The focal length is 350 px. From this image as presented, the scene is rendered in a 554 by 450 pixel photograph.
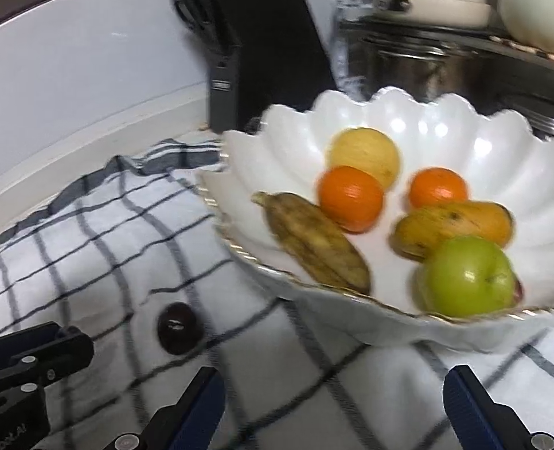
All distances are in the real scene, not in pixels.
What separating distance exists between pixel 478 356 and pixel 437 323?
0.079 m

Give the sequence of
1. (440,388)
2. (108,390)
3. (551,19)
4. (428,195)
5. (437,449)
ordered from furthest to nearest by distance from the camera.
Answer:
(551,19), (428,195), (108,390), (440,388), (437,449)

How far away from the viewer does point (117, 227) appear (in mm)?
312

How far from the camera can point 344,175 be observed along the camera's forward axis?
22.6cm

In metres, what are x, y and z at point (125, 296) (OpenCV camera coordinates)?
(-0.111, 0.048, 0.236)

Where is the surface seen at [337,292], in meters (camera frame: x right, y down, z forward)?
(0.020, 0.022, 0.114)

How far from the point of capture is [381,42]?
43.8 cm

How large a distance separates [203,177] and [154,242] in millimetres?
104

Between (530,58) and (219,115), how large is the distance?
0.379 metres

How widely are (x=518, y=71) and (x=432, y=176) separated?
378mm

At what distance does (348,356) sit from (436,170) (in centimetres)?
14.7

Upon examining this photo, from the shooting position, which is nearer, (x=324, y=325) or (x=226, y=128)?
(x=324, y=325)

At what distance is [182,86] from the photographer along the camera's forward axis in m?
0.472

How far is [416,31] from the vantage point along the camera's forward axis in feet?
1.271

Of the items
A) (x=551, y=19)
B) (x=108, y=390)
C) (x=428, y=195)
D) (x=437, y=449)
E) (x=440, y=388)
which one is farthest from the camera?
(x=551, y=19)

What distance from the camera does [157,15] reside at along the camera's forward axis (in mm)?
397

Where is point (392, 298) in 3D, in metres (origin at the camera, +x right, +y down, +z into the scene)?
(0.066, 0.042, 0.193)

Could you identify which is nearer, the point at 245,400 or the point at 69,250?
the point at 245,400

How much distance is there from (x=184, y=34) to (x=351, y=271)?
42.4cm

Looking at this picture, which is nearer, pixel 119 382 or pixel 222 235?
pixel 222 235

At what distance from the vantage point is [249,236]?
0.204 m

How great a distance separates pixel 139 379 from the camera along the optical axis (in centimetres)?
17.8

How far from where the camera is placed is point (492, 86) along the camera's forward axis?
426 millimetres
